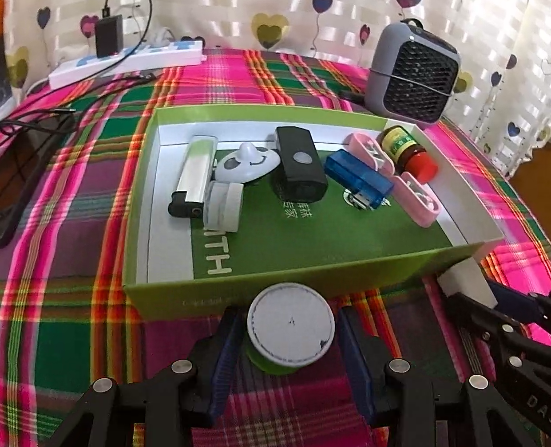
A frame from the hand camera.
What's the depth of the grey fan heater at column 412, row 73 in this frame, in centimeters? 25.4
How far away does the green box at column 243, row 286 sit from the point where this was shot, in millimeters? 105
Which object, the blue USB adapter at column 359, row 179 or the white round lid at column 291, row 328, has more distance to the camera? blue USB adapter
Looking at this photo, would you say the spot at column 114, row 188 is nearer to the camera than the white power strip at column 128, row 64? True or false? True.
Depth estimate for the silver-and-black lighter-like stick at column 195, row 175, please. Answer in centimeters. 16.7
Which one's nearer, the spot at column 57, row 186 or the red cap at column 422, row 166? spot at column 57, row 186
